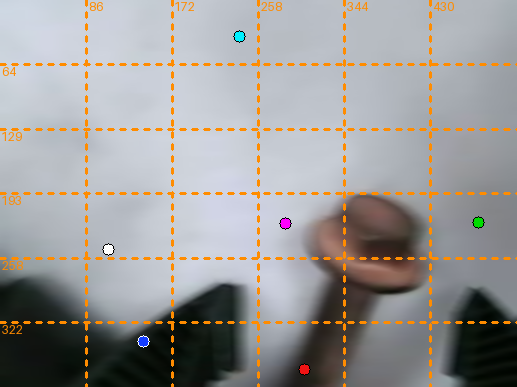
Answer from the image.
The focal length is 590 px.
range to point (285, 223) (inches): 4.6
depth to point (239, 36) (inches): 4.0
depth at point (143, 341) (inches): 4.3
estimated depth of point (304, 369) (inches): 4.7
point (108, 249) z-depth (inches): 4.6
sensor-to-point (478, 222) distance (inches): 4.7
